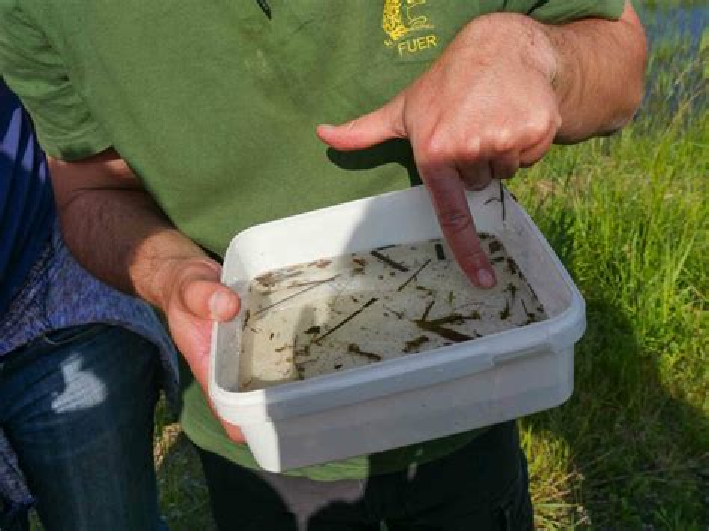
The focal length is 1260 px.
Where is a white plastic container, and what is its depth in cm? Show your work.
Location: (410, 377)
Edge pixels: (210, 377), (584, 308)
Size in the image = √((584 - 210)² + (377 - 308)²) = 380 px
Real size ≈ 26.0 cm
Depth = focal length × real size / size in the image = 1260 × 26.0 / 380 = 86.2 cm
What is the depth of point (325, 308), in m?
1.01
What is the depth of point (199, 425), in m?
1.12
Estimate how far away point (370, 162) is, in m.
1.03
